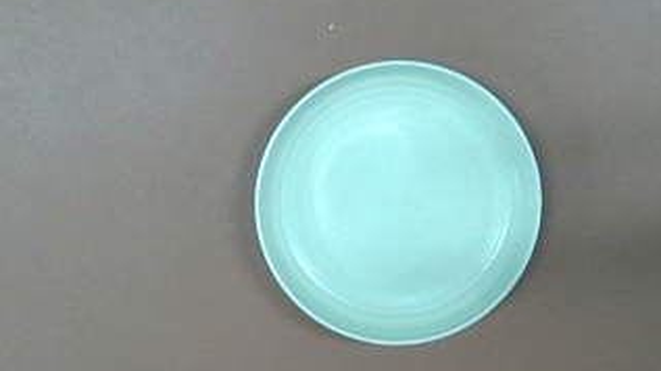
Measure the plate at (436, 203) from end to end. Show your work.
Physical span: about 18.6 cm
Opposite edges: (255, 203), (541, 203)
Apparent span = 541 - 255 = 286 px
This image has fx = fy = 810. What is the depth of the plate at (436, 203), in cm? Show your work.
Distance from the camera = focal length * physical span / apparent span = 810 * 18.6 / 286 = 52.7 cm
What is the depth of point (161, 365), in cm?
56.3
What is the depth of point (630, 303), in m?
0.545
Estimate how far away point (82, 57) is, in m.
0.531
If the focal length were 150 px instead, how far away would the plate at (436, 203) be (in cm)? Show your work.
Distance from the camera = focal length * physical span / apparent span = 150 * 18.6 / 286 = 9.8 cm
